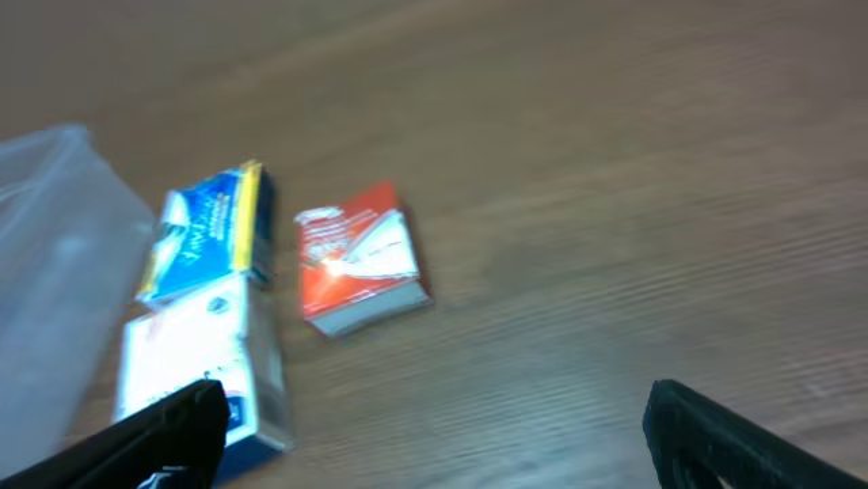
If the gripper moves to the left, does it get farther from the box at [360, 269]? Format: JSON
Answer:
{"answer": false}
The container at [76, 222] doesn't move. Which way, right or left, does the box at [360, 269] need to travel in the image to reach it? Format: JSON
Answer:
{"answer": "left"}
